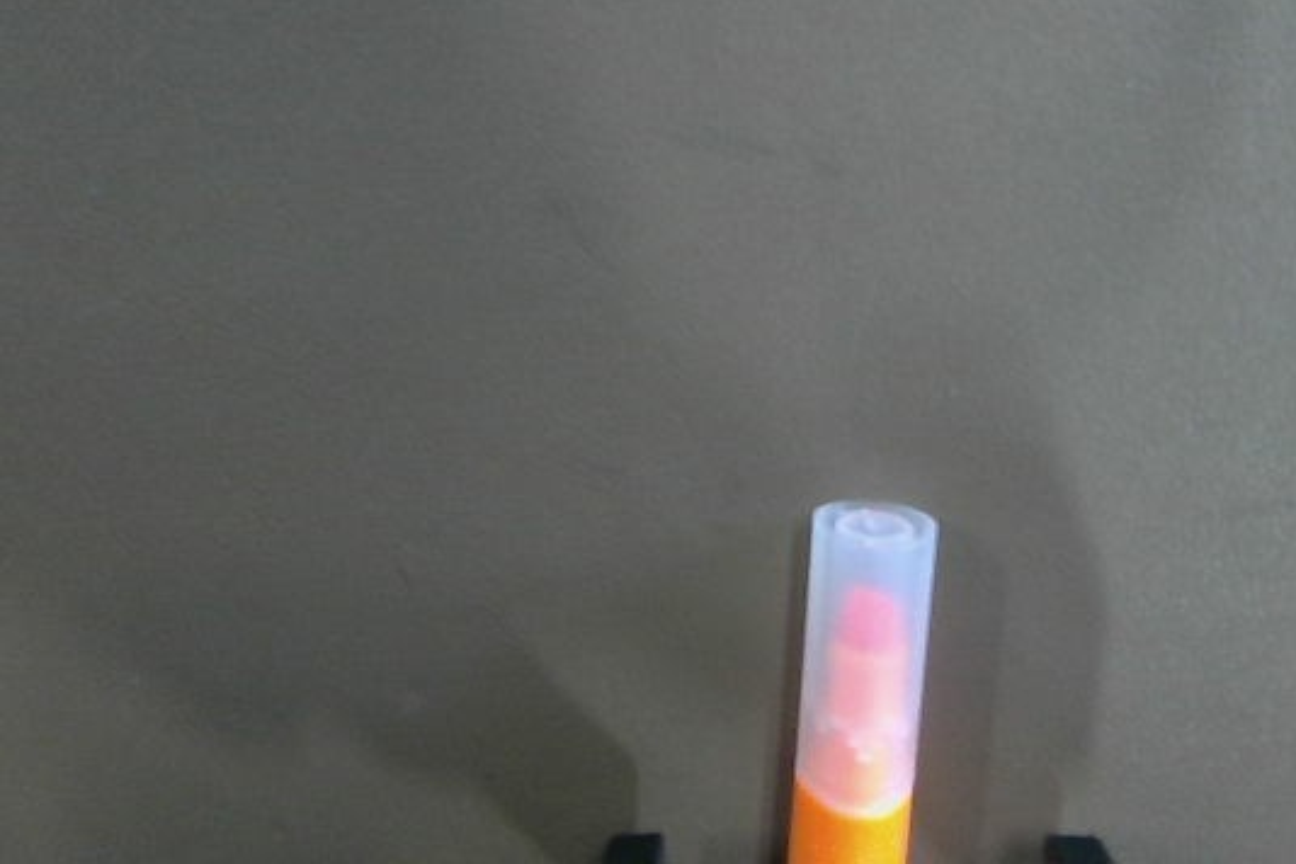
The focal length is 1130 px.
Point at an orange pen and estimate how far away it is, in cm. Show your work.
Position in the image: (870, 549)
Opposite edges: (805, 681), (921, 689)
Span in the image = sqrt((921 - 805)^2 + (689 - 681)^2) = 116 px
Actual span: about 1.5 cm
Distance from the camera = focal length * actual span / span in the image = 1130 * 1.5 / 116 = 14.6 cm
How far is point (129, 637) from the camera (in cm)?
15.8
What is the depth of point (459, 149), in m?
0.146
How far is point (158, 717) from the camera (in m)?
0.160
